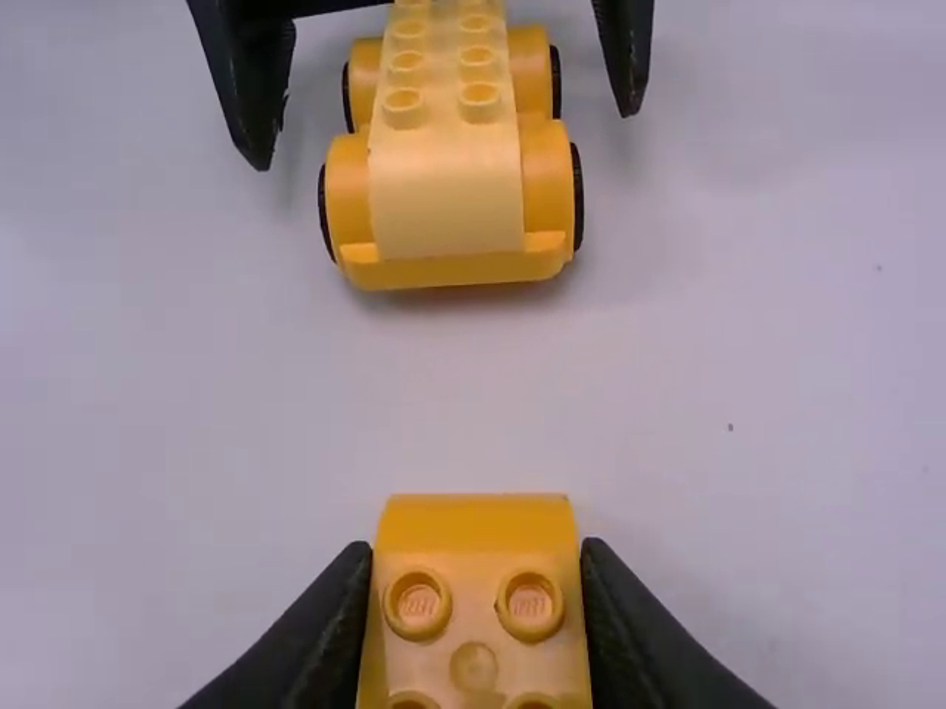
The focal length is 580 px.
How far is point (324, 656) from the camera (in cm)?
6.6
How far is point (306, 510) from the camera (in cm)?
11.6
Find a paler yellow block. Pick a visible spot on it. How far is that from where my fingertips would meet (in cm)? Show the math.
Where the fingertips would meet: at (479, 573), depth ≈ 9.5 cm
Paler yellow block: at (475, 612), depth ≈ 8.1 cm
Ahead = object depth − fingertip depth = 8.1 − 9.5 = -1.4 cm
Right of the fingertips ≈ -0.1 cm
Down from the fingertips ≈ 0.0 cm
Distance = √(ahead² + right² + down²) = √((-1.4)² + (-0.1)² + 0.0²) = 1.4 cm
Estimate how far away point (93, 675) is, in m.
0.101
